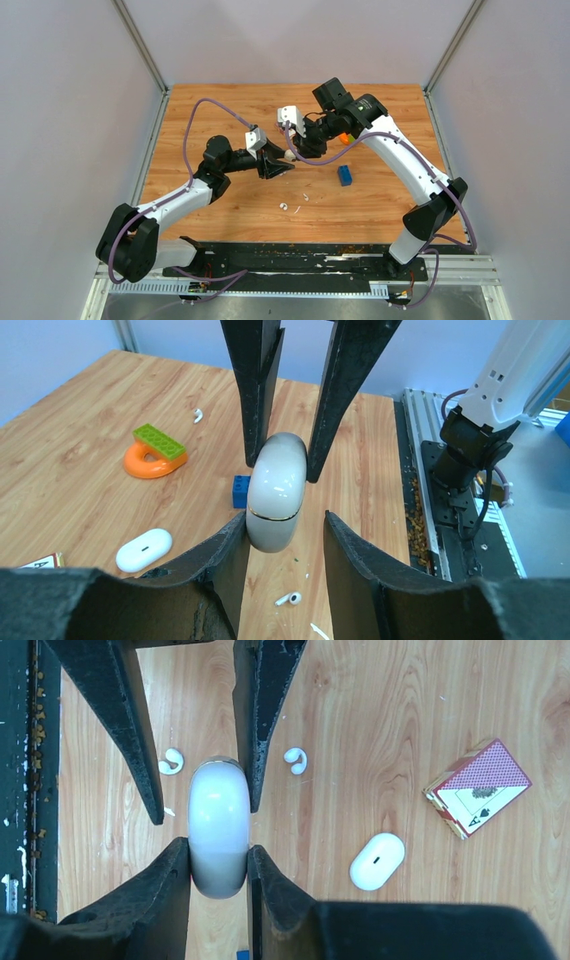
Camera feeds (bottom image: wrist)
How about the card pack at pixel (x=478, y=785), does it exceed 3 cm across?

yes

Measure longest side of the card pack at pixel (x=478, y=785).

about 9.5 cm

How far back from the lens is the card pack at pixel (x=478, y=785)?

about 38.7 cm

